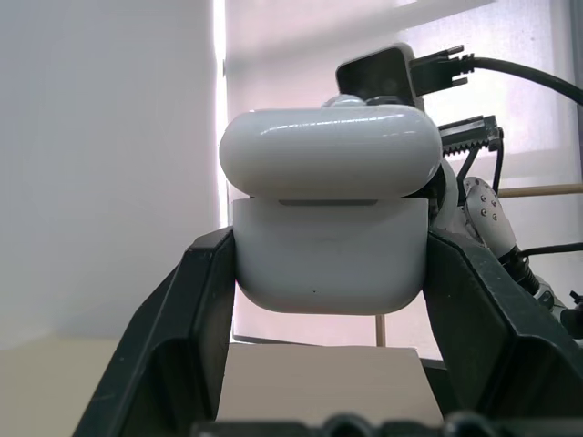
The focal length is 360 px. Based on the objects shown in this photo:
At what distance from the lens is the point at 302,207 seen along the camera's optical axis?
3.49 inches

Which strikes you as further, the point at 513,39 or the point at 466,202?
the point at 513,39

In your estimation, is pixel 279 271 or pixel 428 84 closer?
pixel 279 271

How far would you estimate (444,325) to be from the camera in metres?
0.080

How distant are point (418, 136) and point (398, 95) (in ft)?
0.466

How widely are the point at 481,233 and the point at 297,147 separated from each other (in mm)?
252

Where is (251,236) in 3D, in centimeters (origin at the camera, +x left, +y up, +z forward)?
(1.0, -0.4, 9.1)

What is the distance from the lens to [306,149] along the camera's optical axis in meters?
0.076

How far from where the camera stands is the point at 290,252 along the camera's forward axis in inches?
3.53

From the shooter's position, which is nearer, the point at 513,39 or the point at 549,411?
the point at 549,411

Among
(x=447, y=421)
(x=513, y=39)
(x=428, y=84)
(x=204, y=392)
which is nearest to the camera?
(x=447, y=421)

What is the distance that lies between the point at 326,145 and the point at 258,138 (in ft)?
0.048

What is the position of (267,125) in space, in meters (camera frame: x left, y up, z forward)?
(0.005, 0.021, 0.078)

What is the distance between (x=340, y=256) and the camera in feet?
0.291

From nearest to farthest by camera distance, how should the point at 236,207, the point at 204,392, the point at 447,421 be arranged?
1. the point at 447,421
2. the point at 204,392
3. the point at 236,207

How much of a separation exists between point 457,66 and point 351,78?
6.2cm

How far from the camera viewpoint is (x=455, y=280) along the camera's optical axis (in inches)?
2.97

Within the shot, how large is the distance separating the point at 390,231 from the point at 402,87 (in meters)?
0.143

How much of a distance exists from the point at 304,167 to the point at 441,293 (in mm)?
43

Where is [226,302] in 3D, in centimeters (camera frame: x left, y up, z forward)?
(1.7, -2.1, 9.1)

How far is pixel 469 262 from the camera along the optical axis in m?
0.073

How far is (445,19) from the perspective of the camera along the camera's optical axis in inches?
39.50

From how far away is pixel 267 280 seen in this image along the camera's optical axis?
0.297 feet
